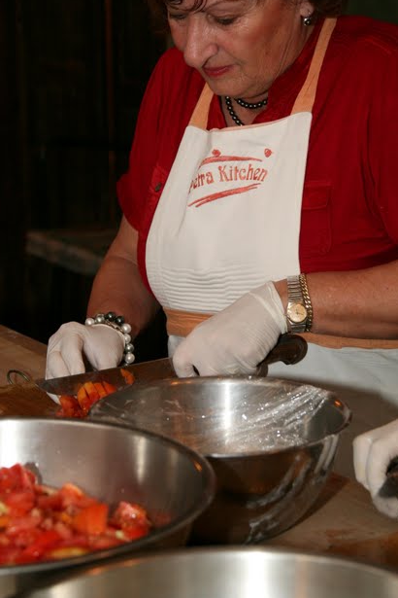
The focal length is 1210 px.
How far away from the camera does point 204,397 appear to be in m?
1.57

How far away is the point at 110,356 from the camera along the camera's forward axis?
200 centimetres

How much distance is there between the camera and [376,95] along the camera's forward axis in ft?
6.59

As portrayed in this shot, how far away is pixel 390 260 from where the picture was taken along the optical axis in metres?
2.10

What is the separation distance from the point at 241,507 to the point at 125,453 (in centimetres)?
15

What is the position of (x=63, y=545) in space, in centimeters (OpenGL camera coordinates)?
(-14, -25, -123)

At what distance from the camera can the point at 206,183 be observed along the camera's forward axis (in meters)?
2.18

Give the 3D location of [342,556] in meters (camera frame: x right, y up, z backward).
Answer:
(0.13, -0.23, -1.10)

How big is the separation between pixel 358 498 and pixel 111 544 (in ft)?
1.46

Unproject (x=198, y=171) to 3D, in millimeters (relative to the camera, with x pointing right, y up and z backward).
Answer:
(-1, 231, -2196)

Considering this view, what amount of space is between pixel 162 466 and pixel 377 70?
94 cm

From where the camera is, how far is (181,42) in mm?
1996

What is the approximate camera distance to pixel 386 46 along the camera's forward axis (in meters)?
2.04

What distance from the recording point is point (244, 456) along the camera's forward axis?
4.31 ft

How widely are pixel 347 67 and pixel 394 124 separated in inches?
5.9

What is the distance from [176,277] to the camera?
2.19 m

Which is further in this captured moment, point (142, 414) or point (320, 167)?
point (320, 167)

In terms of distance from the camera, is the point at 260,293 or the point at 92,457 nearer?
the point at 92,457

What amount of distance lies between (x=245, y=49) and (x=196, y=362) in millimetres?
535

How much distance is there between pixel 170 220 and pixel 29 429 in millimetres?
825

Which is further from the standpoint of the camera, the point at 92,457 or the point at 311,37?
the point at 311,37
